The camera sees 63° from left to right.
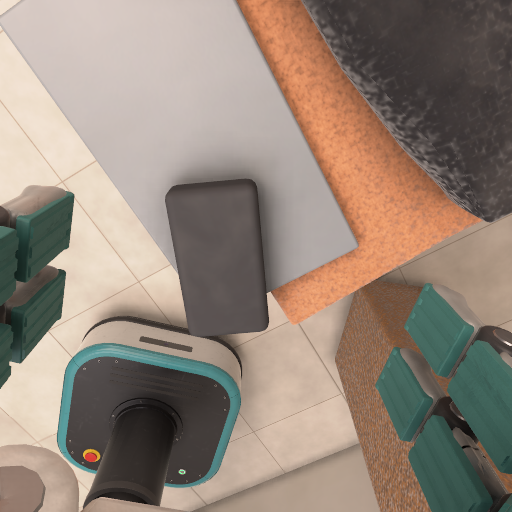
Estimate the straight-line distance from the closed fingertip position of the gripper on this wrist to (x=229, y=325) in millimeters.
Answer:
207

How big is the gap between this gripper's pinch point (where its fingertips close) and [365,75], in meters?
0.190

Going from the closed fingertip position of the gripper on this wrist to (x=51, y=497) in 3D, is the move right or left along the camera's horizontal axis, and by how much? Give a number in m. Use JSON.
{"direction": "left", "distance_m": 0.017}

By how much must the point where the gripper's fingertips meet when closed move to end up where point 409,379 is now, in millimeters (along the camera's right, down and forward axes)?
(57, 27, -6)

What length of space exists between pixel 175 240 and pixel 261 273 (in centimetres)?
7.2

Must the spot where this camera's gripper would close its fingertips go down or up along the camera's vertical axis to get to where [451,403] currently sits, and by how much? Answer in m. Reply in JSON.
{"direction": "down", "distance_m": 0.031}

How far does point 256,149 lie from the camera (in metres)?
0.321

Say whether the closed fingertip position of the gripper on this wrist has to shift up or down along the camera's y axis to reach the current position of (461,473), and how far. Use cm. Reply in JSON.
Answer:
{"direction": "down", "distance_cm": 4.2}

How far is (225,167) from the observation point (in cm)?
32.6

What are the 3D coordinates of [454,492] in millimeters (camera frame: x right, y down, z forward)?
(52, 62, 110)

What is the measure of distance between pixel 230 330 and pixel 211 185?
0.403 feet

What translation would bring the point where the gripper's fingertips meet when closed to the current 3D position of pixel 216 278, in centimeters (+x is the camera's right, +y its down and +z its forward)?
(-2.6, 0.3, 18.4)

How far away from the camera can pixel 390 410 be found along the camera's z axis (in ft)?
0.484

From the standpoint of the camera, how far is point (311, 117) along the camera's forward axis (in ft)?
1.056

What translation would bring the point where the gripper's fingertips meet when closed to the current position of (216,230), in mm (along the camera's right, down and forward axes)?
(-25, -35, 167)

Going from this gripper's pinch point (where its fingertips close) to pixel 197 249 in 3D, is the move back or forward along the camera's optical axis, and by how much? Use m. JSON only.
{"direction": "forward", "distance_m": 0.173}

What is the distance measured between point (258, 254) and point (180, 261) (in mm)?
61

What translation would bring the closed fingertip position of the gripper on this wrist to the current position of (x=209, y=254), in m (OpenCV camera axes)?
(-0.031, -0.016, 0.175)

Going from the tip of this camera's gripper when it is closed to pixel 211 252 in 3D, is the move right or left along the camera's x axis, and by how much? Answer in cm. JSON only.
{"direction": "left", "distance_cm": 2.9}

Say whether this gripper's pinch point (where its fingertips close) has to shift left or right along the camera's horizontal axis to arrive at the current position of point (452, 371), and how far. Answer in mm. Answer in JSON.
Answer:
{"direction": "right", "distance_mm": 66}
